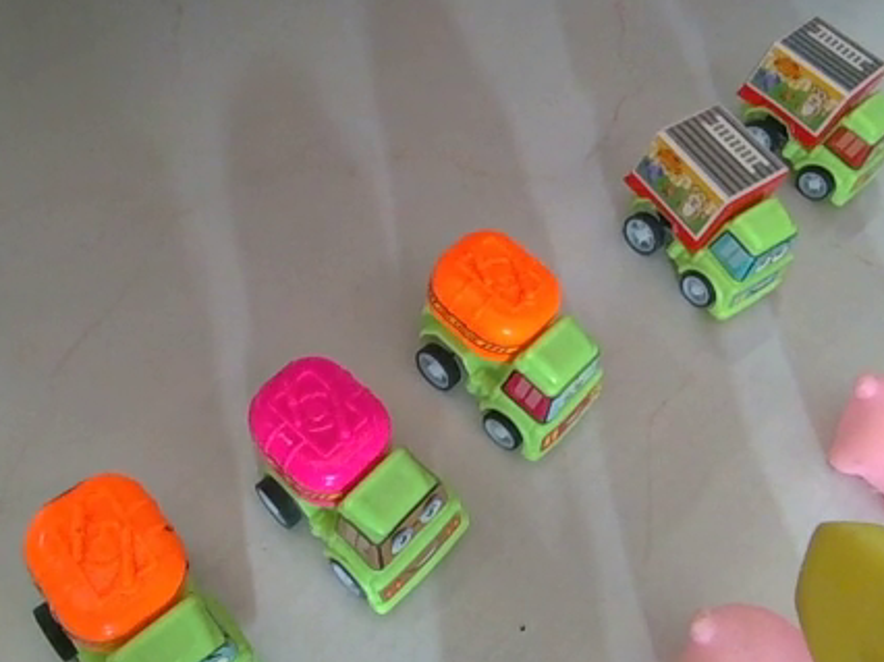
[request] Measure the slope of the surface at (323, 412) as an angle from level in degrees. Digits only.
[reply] 6
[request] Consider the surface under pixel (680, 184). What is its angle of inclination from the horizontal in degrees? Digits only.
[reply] 88
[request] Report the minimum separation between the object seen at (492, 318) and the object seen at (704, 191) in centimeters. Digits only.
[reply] 4.7
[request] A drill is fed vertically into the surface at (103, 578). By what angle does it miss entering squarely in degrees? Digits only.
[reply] 0
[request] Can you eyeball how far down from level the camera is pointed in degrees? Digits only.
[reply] 59
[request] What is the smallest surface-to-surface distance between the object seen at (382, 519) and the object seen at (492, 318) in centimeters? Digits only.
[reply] 2.3
